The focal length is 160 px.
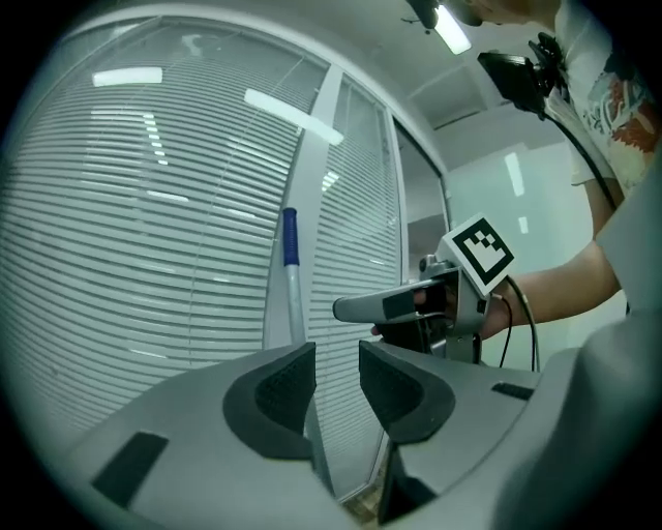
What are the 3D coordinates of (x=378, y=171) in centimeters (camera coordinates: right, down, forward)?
(20.1, -43.3, 64.1)

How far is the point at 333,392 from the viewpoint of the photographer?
40.0cm

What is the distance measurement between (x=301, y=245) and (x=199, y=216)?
24.5cm

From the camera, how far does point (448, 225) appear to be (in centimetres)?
130.5

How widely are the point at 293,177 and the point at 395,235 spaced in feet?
1.57

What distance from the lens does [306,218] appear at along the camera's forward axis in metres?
0.40

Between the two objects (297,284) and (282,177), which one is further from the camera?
(282,177)

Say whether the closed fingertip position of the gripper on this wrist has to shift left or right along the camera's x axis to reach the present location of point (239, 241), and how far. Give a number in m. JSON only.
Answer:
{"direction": "left", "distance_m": 0.216}

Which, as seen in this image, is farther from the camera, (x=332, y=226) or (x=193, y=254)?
(x=332, y=226)

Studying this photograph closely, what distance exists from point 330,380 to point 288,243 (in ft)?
1.33

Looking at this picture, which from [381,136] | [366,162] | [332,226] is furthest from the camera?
[381,136]

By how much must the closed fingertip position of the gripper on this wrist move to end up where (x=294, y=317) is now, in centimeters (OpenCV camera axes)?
(-8.0, 4.1, 15.8)

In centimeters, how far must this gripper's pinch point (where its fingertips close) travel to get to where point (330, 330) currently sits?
33.8

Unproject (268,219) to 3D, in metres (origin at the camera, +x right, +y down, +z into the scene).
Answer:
(-0.158, -0.109, 0.350)

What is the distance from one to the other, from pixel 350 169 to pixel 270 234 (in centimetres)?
40.3

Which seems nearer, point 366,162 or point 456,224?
point 366,162

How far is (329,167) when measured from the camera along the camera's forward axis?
1.559 feet

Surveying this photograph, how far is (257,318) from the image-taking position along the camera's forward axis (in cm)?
31.3

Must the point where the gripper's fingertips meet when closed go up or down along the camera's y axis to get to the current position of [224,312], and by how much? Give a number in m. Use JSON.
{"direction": "down", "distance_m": 0.044}

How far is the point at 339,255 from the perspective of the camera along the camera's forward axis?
46.7cm

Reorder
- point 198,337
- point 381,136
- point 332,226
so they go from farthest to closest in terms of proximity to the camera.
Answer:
point 381,136
point 332,226
point 198,337

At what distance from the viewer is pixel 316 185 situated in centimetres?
43.1

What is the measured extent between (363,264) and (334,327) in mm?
226

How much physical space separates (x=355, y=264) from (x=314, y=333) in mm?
245

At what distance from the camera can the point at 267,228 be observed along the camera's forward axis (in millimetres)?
347

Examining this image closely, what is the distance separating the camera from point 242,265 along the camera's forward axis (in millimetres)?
308

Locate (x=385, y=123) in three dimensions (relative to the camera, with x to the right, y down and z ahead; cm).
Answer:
(33.2, -92.4, 78.1)
